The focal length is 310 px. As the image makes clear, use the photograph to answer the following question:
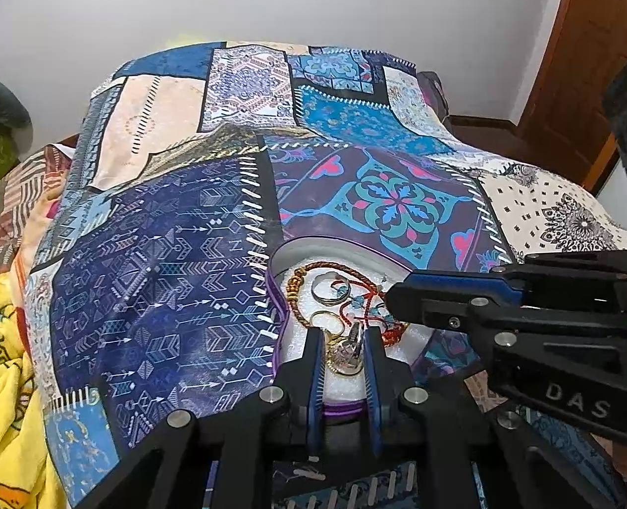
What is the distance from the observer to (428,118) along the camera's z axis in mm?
620

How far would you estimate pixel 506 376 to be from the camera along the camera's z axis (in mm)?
68

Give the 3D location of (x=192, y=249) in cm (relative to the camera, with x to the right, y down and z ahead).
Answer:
(-8.2, -0.4, 19.6)

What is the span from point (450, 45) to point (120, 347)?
6.118 ft

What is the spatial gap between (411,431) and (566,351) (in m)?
0.049

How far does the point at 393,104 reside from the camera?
611 mm

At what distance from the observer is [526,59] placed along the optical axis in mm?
1363

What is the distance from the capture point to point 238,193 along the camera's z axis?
0.222 metres

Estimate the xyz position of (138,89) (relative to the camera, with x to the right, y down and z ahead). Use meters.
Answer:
(-0.333, -0.302, 0.435)

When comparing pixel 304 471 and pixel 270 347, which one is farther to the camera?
pixel 270 347

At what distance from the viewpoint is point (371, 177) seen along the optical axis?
9.79 inches

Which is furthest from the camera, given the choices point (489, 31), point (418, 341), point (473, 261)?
point (489, 31)

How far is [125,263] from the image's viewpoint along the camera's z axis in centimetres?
18.3

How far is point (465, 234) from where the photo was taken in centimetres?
23.1

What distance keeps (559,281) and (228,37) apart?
4.668 feet

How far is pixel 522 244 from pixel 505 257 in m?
0.036

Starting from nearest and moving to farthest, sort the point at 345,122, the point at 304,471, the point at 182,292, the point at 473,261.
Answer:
the point at 304,471 < the point at 182,292 < the point at 473,261 < the point at 345,122

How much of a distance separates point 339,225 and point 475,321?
140 millimetres

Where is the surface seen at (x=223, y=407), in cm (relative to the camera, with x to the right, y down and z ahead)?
(-4.8, 7.8, 13.8)

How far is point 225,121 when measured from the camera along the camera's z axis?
43.5 cm

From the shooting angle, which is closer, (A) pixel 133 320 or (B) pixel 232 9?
(A) pixel 133 320

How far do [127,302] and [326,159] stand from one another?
19.3 centimetres

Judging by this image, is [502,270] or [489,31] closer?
[502,270]
